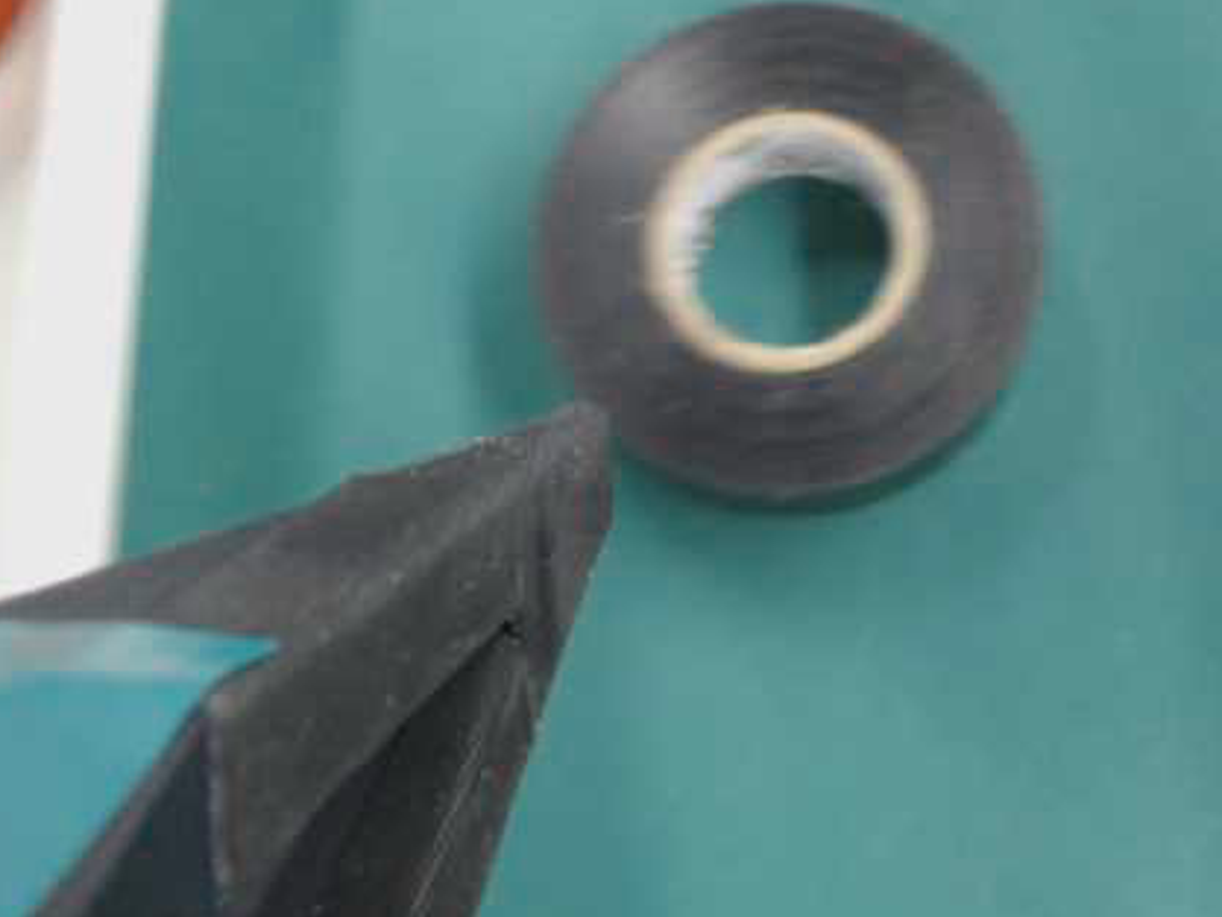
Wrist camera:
Compared to 27 millimeters, is the black tape roll at x=763, y=95 wider? (Y/N) Y
